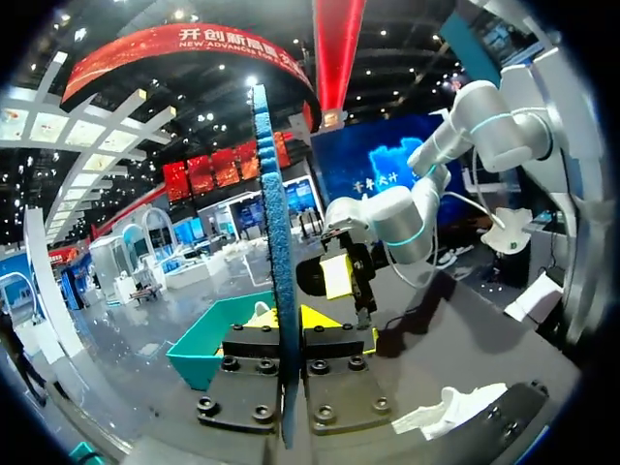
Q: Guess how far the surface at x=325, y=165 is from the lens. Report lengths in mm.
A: About 2159 mm
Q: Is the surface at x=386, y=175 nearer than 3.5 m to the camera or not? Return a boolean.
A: True
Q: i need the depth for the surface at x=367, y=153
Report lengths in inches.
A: About 82.7 in
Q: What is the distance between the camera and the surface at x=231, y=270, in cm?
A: About 516.1 cm
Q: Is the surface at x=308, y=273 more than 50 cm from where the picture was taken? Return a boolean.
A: False
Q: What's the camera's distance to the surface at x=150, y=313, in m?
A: About 3.292 m
